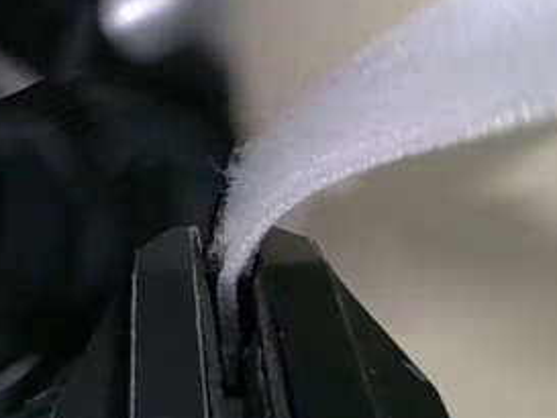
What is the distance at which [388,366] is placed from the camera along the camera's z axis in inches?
2.93

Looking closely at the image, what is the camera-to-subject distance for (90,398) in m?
0.069

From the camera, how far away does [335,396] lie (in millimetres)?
68

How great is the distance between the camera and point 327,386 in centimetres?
6.9

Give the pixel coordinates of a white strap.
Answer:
(492, 86)

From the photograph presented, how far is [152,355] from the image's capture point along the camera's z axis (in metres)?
0.071

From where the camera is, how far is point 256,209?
87mm

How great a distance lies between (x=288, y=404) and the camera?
67mm
